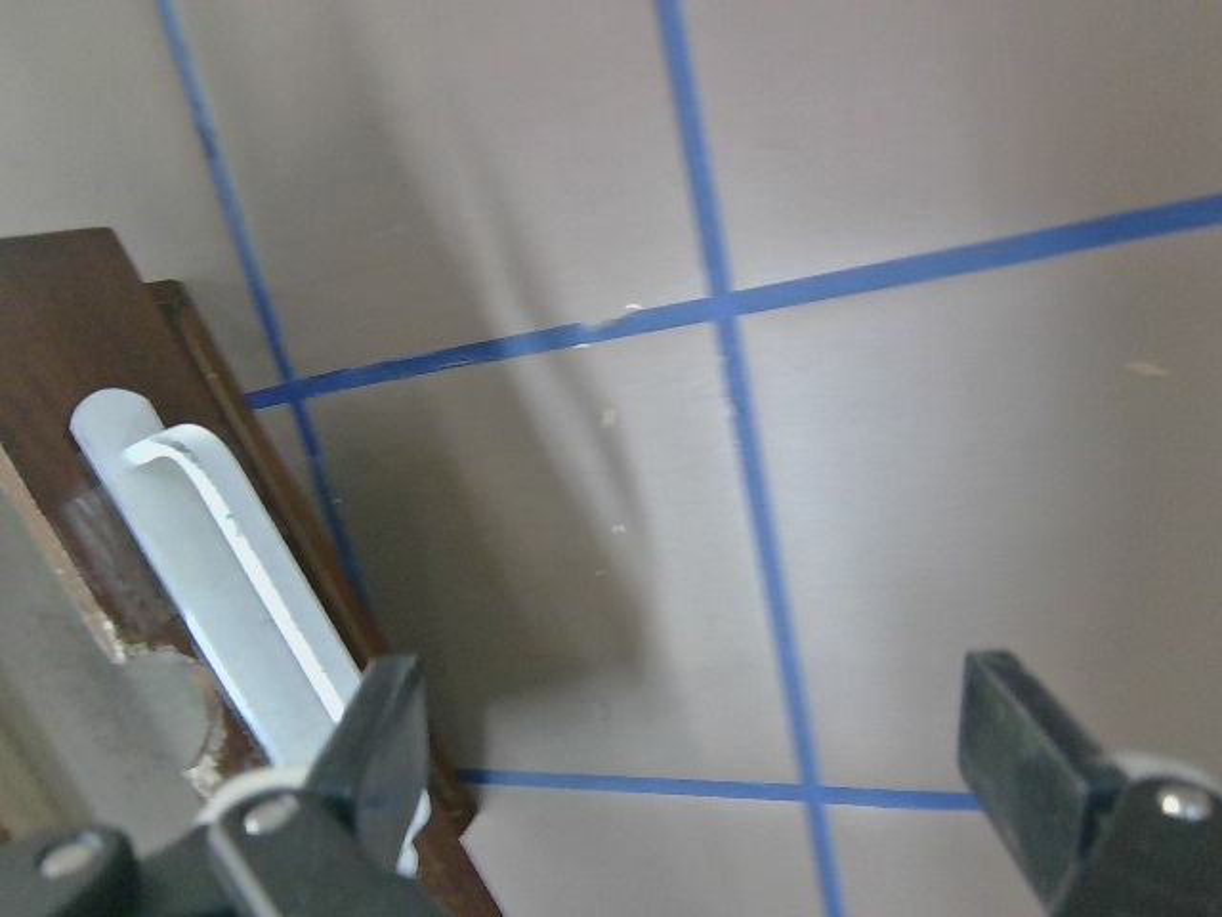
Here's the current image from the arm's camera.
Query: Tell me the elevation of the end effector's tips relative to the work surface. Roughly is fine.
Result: 21 cm
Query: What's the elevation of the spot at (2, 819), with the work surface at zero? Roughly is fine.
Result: 19 cm
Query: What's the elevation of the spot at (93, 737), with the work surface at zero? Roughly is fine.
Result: 16 cm
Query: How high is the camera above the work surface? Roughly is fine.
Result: 34 cm
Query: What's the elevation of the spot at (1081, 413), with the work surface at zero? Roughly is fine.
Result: 0 cm
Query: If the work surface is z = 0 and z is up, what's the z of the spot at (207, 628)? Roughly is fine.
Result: 16 cm
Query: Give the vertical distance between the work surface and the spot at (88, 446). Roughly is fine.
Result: 16 cm
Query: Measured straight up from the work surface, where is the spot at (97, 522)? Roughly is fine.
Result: 17 cm
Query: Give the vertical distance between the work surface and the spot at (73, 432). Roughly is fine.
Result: 16 cm
